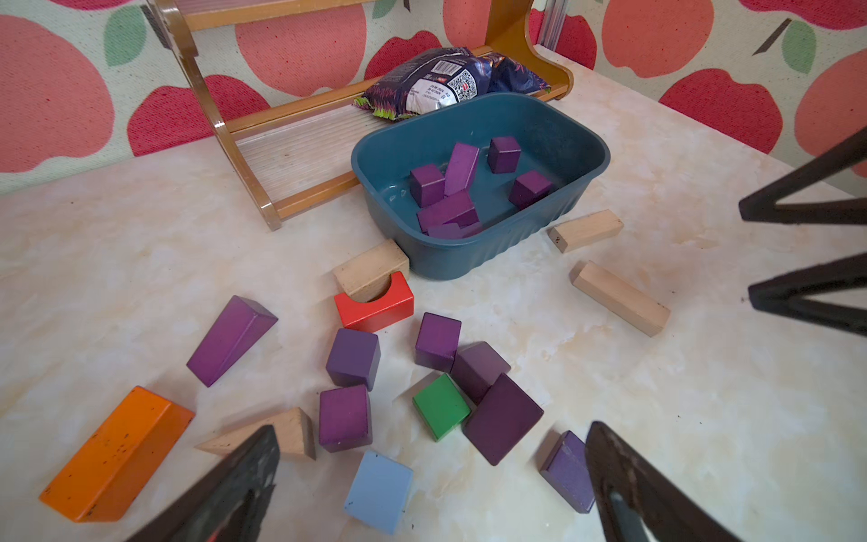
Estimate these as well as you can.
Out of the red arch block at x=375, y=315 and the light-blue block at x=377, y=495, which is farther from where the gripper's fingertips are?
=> the red arch block
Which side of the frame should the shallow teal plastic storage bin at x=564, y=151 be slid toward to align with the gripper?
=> left
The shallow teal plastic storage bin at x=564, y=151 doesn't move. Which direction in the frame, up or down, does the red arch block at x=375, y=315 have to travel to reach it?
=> up
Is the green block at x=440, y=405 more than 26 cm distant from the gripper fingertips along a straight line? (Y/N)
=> N
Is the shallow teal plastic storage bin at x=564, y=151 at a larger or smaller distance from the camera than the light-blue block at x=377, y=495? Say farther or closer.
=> farther
